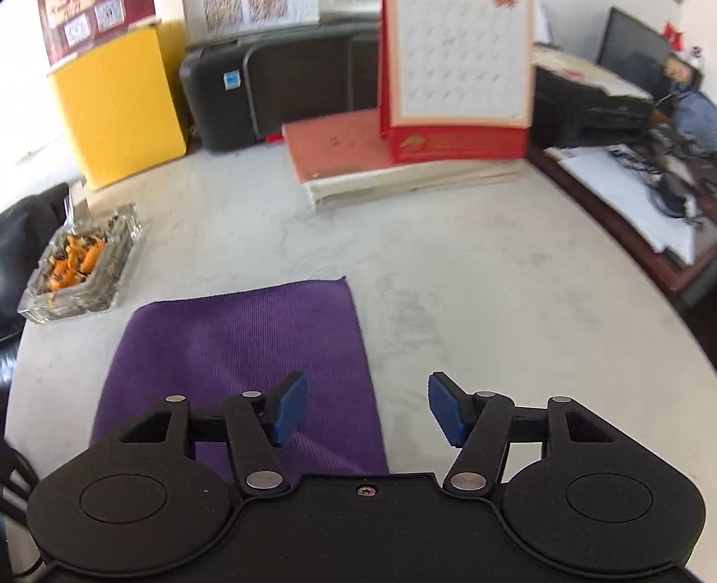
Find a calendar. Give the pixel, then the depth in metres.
<458, 81>, 0.30 m
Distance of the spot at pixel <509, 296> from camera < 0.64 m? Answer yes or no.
Yes
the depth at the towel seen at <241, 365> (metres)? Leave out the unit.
0.24
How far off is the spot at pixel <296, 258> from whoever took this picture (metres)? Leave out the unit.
0.31
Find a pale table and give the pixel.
<477, 272>
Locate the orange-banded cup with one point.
Not in view
